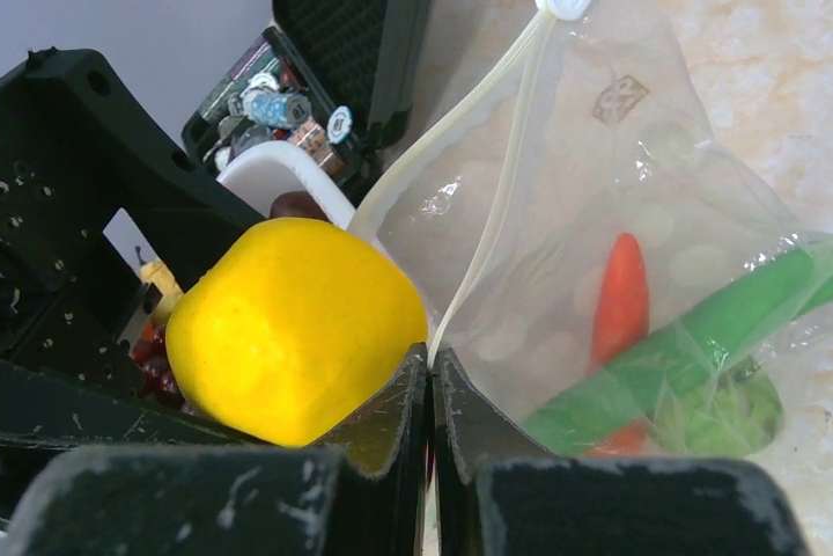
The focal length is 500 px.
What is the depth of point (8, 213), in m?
0.136
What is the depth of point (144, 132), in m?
0.164
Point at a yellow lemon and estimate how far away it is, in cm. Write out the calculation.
Position in the image: (299, 321)
Opposite edges: (209, 415), (373, 248)
Span in the image = sqrt((373 - 209)^2 + (415 - 248)^2) = 234 px
Real span: about 6.6 cm
Depth = focal length * real span / span in the image = 500 * 6.6 / 234 = 14.1 cm
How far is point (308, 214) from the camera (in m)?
0.424
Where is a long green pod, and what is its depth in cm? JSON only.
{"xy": [803, 280], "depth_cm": 30.5}
